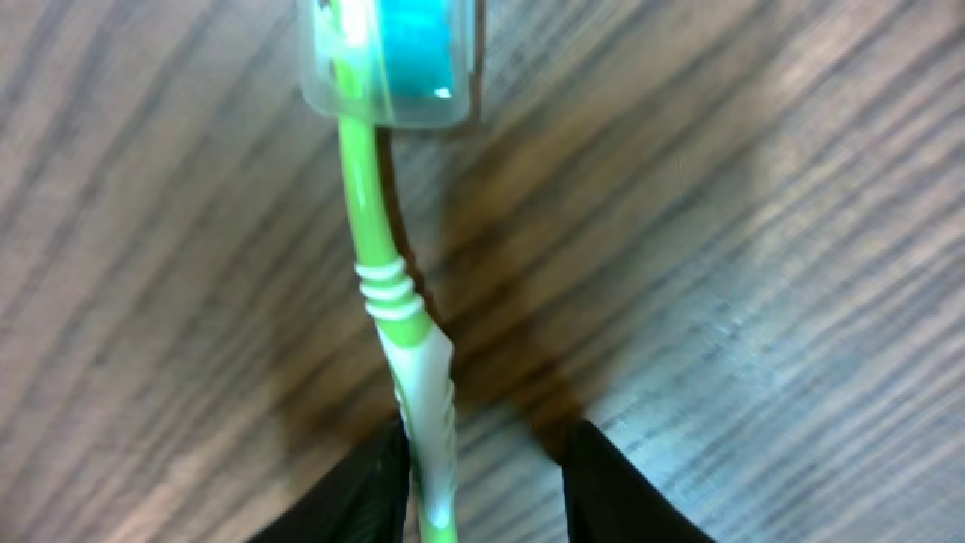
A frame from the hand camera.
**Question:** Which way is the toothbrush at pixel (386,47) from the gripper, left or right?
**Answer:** Left.

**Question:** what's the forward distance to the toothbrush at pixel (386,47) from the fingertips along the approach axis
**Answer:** Still 10mm.

